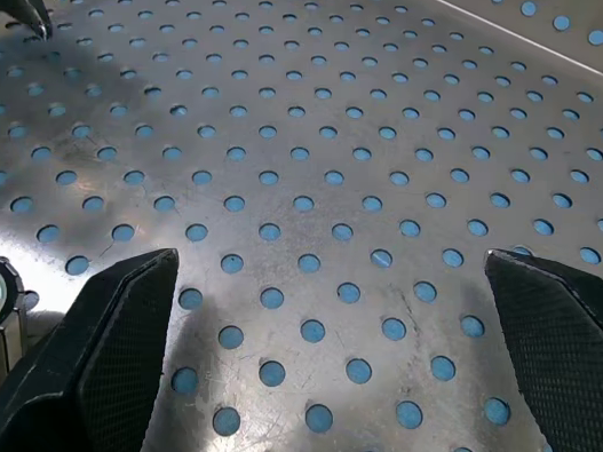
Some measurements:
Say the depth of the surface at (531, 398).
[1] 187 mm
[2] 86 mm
2
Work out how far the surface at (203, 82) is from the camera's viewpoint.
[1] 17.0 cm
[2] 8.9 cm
1
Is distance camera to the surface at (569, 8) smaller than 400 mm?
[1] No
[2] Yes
2
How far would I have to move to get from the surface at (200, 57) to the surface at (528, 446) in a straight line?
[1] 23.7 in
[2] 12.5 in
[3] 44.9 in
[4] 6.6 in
4
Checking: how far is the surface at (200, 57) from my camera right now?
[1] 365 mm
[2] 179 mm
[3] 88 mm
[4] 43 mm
2
